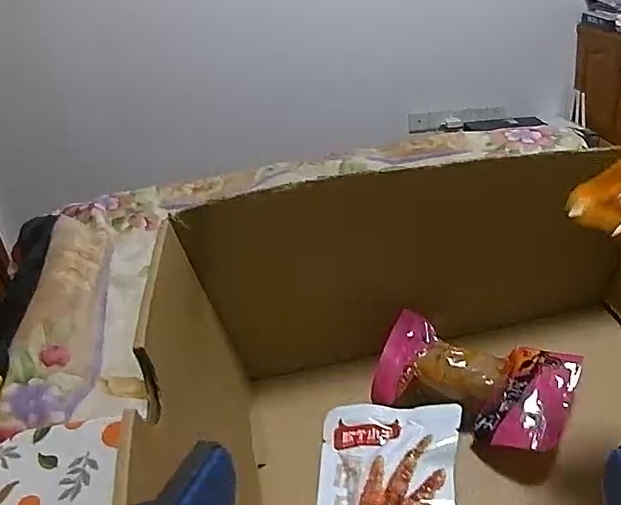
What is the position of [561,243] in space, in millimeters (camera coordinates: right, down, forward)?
(160, -8, 313)

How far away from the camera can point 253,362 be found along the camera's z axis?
324 millimetres

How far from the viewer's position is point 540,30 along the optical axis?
1.909 metres

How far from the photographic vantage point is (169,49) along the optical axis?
5.893ft

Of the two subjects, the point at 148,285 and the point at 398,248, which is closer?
the point at 148,285

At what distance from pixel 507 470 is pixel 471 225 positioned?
0.464 feet

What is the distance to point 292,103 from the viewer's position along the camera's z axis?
1.976 m

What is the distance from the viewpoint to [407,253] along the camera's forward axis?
304 millimetres

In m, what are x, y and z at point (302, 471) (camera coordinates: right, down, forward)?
(-0.008, 0.117, 0.269)

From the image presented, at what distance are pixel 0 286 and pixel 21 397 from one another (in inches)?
21.69

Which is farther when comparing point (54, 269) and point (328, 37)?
point (328, 37)

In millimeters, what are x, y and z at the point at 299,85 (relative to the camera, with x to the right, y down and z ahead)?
(-58, -631, 1946)

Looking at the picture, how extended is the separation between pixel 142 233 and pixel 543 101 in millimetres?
1778

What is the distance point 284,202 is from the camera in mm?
280

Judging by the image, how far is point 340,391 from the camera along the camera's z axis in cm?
31.6

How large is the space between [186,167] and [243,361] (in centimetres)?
182.3

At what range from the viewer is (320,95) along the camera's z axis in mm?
1976

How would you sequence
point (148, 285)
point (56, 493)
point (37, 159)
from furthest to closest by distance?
point (37, 159) > point (56, 493) > point (148, 285)

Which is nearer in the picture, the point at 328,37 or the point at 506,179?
the point at 506,179

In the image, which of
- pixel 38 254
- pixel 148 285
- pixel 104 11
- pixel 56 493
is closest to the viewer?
pixel 148 285

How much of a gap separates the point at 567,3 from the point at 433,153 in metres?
1.212

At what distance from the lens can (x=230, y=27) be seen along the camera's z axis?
1.791 m

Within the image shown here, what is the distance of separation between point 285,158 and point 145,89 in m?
0.624
